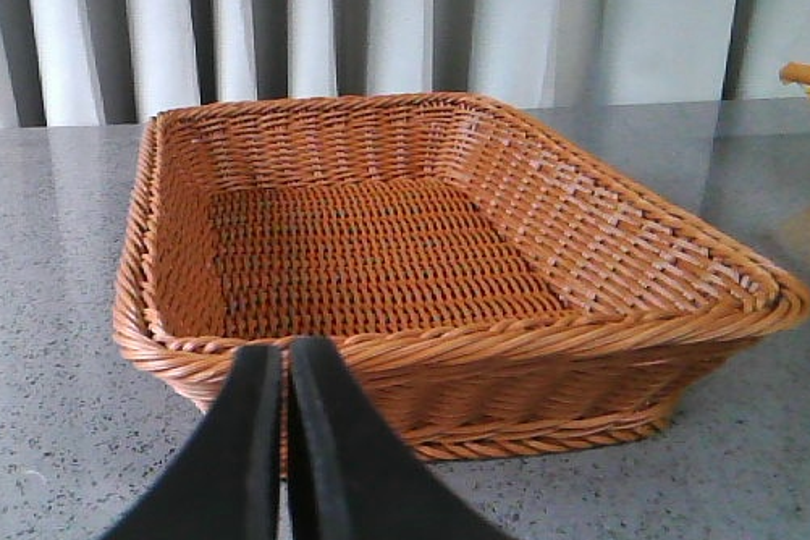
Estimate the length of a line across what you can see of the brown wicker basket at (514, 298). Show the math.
Real size ~ 25.6 cm
Opposite edges: (132, 204), (749, 344)
Size in pixels = sqrt((749 - 132)**2 + (344 - 204)**2) = 633 px
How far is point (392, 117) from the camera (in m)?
0.56
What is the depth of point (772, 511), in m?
0.27
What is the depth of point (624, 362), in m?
0.26
